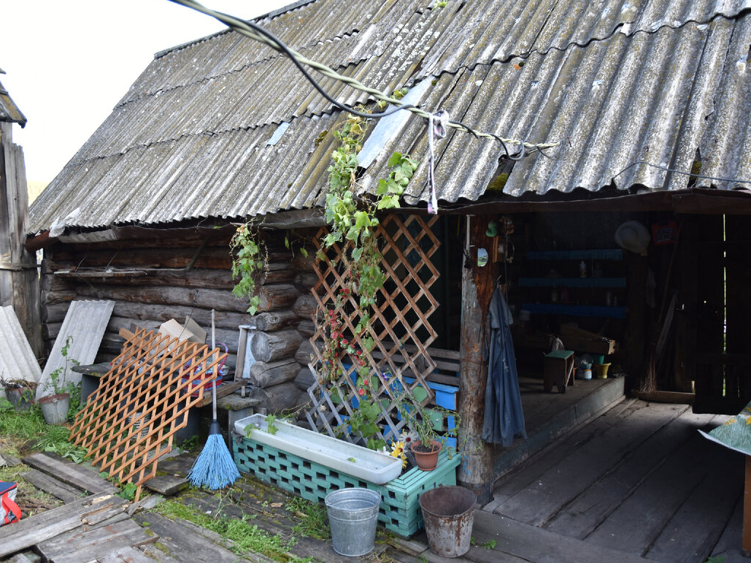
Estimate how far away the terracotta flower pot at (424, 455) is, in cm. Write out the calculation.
Edges: (433, 440), (433, 469)
True size ≈ 22.4 cm
Size in pixels = 469 − 440 = 29 px
Focal length ≈ 540 px
Depth = focal length × true size / size in pixels = 540 × 22.4 / 29 = 417.1 cm
